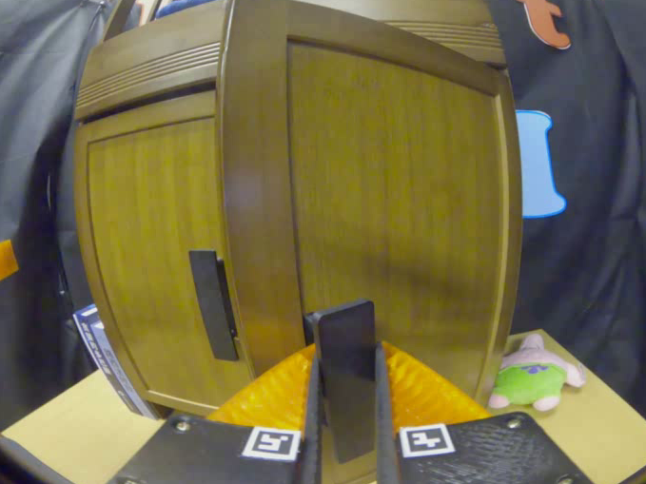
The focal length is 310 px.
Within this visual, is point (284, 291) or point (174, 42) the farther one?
point (174, 42)

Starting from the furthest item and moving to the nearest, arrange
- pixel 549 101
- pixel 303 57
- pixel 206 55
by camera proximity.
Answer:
pixel 549 101, pixel 206 55, pixel 303 57

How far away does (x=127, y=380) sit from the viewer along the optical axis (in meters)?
0.371

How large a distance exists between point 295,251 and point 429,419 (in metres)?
0.103

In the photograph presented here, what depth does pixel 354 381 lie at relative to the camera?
12.8 centimetres

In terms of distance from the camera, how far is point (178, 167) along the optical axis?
0.919 feet

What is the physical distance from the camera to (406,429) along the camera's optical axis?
70 millimetres

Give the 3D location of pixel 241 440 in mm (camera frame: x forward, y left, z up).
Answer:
(66, 24, -63)

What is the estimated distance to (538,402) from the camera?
32.5 centimetres

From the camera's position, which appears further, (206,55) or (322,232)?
(206,55)

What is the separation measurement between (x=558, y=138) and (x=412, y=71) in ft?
2.054

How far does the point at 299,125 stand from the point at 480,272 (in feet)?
0.670

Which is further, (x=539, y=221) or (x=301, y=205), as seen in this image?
(x=539, y=221)

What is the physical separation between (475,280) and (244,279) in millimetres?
195

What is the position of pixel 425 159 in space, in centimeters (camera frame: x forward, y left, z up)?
(18.3, -6.6, 6.1)

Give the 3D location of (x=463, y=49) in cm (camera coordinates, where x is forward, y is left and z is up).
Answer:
(20.6, -12.7, 20.0)

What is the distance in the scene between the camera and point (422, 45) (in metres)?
0.159

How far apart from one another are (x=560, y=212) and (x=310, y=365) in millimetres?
707

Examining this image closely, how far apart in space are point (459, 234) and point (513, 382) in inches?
14.54

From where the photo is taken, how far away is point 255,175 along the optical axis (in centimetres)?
13.1

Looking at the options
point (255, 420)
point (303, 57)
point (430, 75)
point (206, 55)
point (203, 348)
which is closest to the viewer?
point (255, 420)

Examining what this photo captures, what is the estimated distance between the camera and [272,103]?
0.127m

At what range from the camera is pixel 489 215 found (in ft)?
0.764
